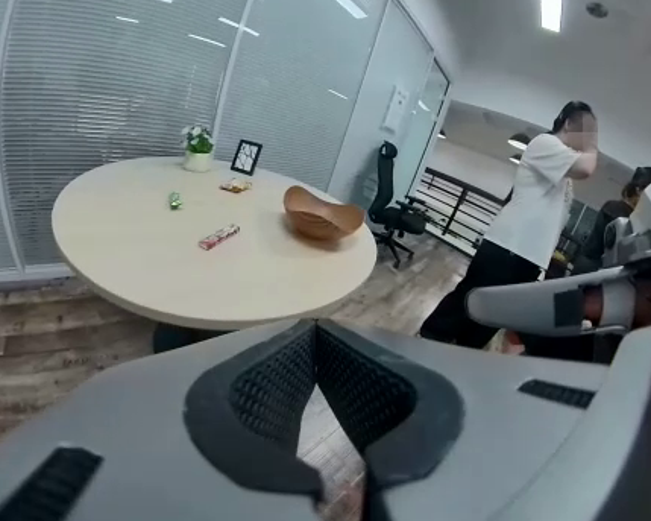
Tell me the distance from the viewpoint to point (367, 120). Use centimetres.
About 176.8 centimetres.
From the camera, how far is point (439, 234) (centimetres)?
I'd say 347.7 centimetres.
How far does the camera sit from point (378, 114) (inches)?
I'd estimate 71.3 inches.
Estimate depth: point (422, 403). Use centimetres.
That's 5.5 centimetres.
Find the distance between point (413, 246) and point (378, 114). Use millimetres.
Roughly 1677 millimetres.
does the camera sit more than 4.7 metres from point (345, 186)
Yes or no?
no
